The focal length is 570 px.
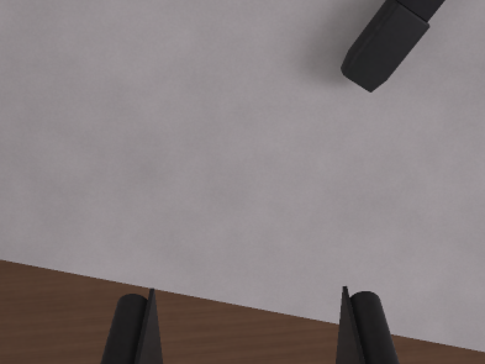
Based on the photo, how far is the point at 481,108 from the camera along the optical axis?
0.191 metres

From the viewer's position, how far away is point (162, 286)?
0.236 meters

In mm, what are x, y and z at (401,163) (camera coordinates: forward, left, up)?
(203, -57, 7)

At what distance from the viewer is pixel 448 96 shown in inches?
7.45

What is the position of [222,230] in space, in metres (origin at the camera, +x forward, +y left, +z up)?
(0.220, 0.008, -0.019)

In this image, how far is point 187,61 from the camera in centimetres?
18.4

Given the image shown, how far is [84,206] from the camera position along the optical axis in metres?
0.215

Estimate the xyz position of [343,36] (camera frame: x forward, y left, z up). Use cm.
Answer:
(17.9, -3.2, 4.6)

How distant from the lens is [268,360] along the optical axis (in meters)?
0.259

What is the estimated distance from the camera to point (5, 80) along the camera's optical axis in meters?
0.189

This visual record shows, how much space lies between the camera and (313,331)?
248 mm

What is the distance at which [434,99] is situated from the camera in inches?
7.48
